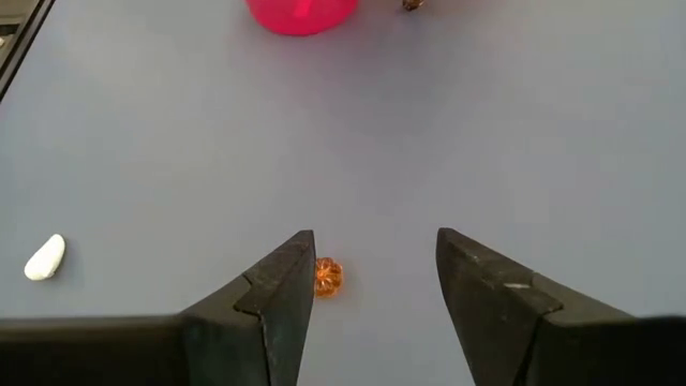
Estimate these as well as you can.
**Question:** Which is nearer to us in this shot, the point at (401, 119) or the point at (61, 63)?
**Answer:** point at (401, 119)

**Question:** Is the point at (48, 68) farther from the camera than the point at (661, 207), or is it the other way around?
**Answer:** point at (48, 68)

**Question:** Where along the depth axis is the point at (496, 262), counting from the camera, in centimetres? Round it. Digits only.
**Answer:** 8

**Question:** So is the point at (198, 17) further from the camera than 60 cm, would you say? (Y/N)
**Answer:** N

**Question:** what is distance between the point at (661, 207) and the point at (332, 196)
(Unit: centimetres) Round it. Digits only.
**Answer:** 20

